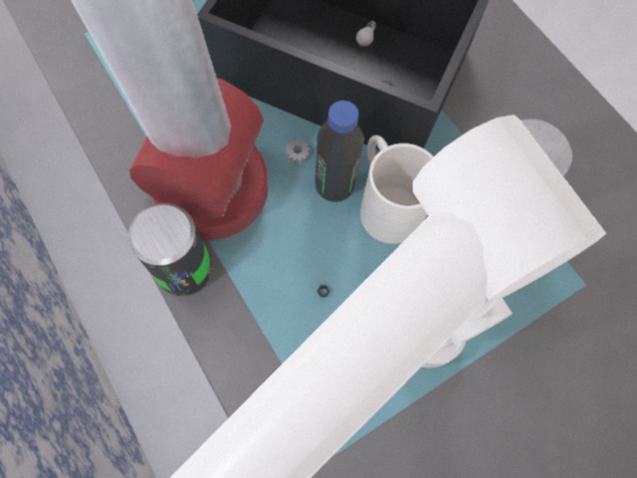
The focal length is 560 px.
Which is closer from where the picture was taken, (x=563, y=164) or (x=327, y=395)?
(x=327, y=395)

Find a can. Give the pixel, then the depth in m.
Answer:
(170, 248), 0.548 m

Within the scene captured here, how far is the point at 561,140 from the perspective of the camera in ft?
1.894

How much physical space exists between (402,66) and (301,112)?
16.3cm

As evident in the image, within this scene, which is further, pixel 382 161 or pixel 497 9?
pixel 497 9

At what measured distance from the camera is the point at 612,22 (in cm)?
195.8

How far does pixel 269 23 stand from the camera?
799mm

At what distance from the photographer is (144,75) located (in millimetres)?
436

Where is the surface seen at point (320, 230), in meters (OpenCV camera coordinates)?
(0.003, -0.010, 0.690)

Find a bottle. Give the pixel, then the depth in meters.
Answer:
[338, 152], 0.596 meters

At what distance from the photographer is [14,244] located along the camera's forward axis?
51.83 inches

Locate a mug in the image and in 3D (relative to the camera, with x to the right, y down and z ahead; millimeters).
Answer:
[394,187], at (96, -65, 709)

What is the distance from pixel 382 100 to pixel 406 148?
64 millimetres

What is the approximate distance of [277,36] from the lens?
79.1 centimetres

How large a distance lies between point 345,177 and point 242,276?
168 millimetres

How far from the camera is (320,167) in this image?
64.1 cm

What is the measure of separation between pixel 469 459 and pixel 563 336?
18.1 centimetres

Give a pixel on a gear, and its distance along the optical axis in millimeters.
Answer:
[298,156], 713 millimeters

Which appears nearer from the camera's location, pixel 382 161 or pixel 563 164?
pixel 563 164

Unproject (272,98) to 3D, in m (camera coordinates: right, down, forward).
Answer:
(-0.061, -0.184, 0.735)

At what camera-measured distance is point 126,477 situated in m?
1.176
